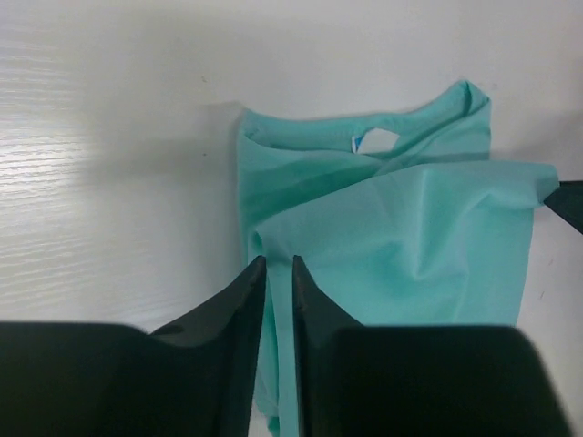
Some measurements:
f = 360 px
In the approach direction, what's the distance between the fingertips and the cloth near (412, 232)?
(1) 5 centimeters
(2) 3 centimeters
1
